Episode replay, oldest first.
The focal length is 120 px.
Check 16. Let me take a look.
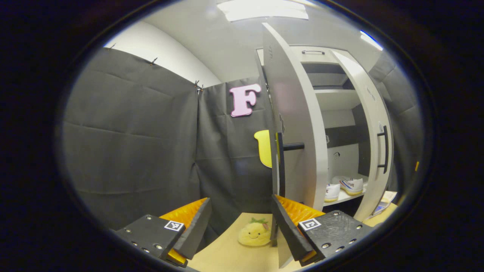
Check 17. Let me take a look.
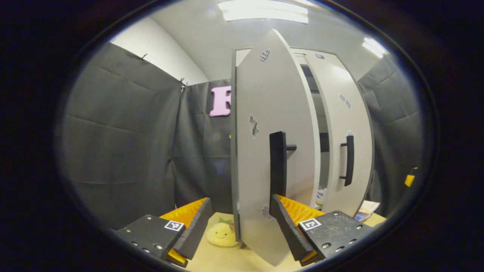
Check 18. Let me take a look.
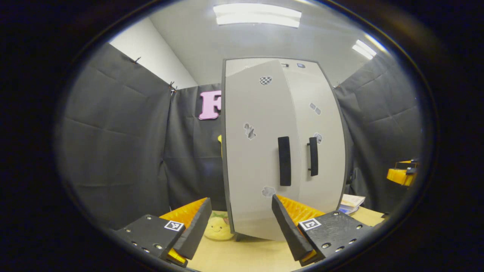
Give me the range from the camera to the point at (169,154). 98.2 cm
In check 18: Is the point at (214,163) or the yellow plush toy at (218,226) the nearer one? The yellow plush toy at (218,226)
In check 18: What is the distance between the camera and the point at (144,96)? 75.7 cm
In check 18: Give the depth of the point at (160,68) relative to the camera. 126.8 cm
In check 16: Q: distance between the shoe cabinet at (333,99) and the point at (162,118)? 108.0 cm
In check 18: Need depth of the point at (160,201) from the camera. 74.7 cm
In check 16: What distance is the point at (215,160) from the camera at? 101.8 cm
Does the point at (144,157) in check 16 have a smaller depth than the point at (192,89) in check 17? Yes
